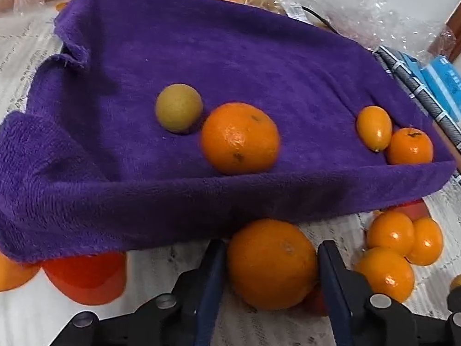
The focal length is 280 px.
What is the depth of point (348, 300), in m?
0.081
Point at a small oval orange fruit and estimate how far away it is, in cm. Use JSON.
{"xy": [375, 127], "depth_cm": 22.4}
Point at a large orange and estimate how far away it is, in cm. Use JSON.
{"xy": [272, 264], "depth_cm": 10.3}
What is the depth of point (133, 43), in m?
0.184
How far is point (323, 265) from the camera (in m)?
0.105
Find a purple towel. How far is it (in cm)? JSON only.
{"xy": [203, 72], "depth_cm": 19.9}
